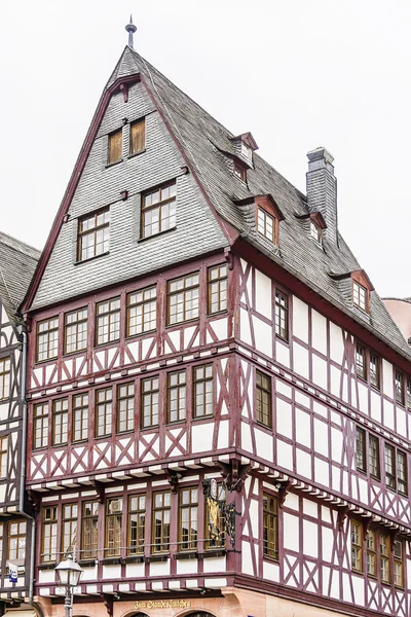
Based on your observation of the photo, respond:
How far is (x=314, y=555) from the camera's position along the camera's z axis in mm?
27984

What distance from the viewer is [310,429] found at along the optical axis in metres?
28.4

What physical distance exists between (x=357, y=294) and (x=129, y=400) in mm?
8493

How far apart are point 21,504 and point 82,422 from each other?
2647mm

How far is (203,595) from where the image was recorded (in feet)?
82.7

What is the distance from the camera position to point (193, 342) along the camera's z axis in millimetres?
26375

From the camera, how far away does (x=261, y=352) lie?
26703 mm

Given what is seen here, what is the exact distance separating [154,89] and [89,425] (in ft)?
28.9

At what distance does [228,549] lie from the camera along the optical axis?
24.6 m

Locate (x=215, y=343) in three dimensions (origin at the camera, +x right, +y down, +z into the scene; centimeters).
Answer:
(22, 81, 2589)

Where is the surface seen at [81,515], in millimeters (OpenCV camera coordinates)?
(-3043, 5088, 27984)

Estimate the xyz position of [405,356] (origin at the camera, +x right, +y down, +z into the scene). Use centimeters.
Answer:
(584, 140, 3325)

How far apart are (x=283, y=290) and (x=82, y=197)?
20.2 ft

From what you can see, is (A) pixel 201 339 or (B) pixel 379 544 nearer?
(A) pixel 201 339

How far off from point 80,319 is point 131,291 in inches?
73.5

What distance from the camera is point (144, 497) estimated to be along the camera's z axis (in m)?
26.9

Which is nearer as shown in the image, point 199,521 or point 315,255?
point 199,521

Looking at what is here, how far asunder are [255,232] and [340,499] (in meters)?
7.15

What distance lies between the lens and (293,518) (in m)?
27.3

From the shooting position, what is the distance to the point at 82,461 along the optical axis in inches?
1099
